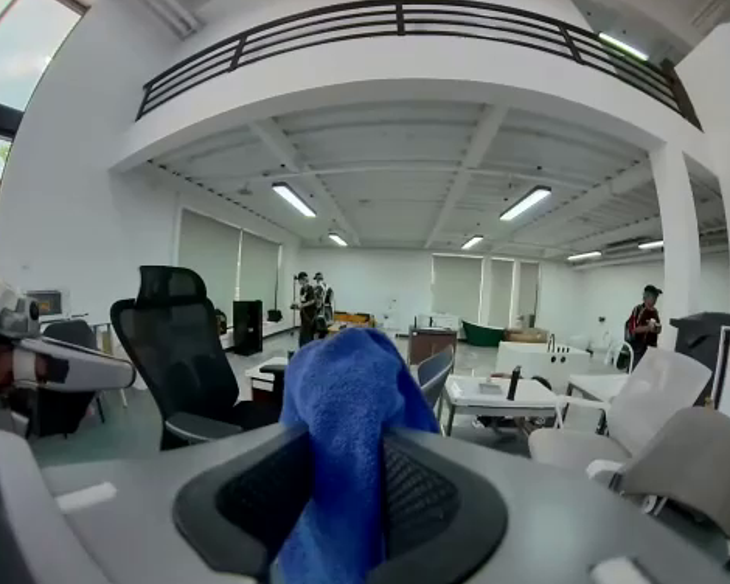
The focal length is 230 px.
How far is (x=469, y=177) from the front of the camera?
254.6 cm

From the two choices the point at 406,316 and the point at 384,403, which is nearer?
the point at 384,403

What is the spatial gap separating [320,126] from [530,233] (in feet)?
14.872

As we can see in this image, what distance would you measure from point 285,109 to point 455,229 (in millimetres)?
4222

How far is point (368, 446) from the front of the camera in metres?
0.081

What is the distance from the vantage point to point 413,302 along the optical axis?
5063mm

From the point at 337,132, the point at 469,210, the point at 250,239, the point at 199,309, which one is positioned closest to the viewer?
the point at 199,309

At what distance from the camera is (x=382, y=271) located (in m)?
5.128

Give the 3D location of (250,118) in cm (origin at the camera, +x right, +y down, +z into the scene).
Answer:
(-85.3, -137.1, 149.0)

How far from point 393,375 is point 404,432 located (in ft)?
0.084

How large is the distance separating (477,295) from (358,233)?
2.942 meters

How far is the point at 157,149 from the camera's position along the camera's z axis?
1.627 m

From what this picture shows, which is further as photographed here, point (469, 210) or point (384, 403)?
point (469, 210)

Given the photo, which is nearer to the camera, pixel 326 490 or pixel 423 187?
pixel 326 490

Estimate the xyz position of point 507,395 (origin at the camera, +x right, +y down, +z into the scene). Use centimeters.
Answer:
(86.3, 60.2, 123.1)

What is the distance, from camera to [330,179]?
3.144 m

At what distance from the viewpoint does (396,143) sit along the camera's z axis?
7.435ft

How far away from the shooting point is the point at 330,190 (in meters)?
3.498

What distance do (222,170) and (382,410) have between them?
11.987 feet

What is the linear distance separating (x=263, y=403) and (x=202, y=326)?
0.470 m

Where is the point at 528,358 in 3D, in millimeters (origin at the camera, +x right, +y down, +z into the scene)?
(2523, 964, 3159)

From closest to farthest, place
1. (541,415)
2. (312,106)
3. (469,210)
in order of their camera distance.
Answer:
1. (541,415)
2. (312,106)
3. (469,210)

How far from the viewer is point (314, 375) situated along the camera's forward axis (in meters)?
0.098
